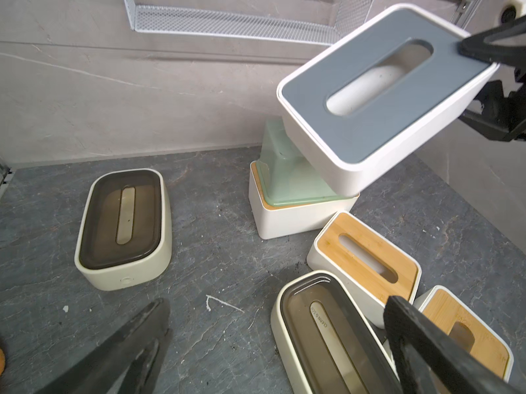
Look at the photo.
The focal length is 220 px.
Operator: Robot self-check: advance 14 cm in gripper direction; still short of the white box at (293, 219)?
Robot: Yes.
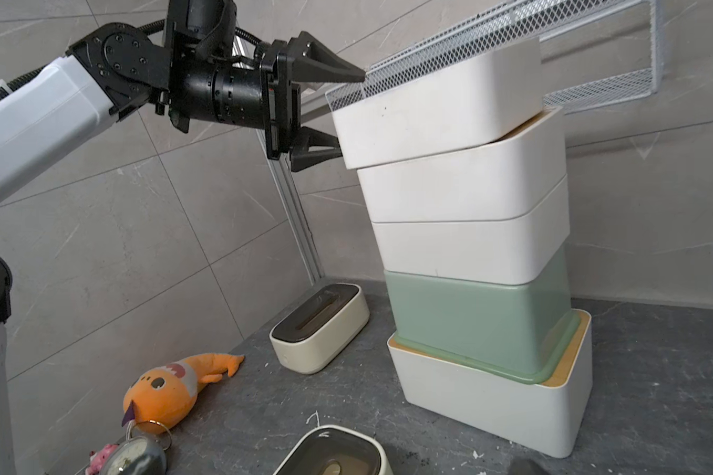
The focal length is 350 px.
Operator: Robot self-check: advance 30 cm in gripper direction; still short of the plain white box at (458, 107)?
Robot: No.
